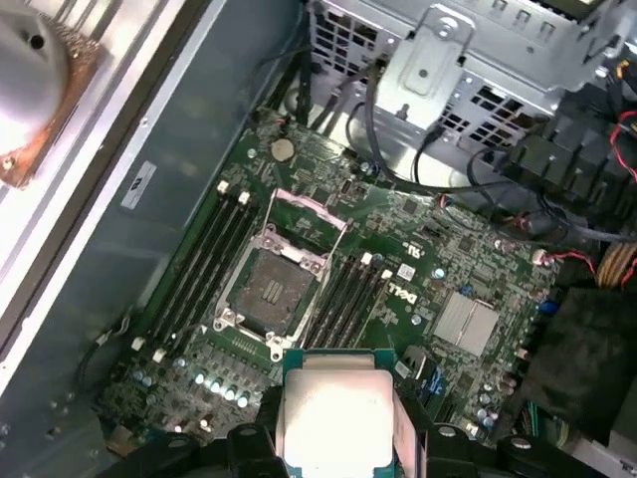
Checking: how far is the point at 338,231 from my camera right now? Round it.

35 cm

If I'm looking through this camera, how far away is the point at 383,72? Round it.

28 cm

If I'm looking through this camera, how far away is the point at 554,206? Round it.

30 cm

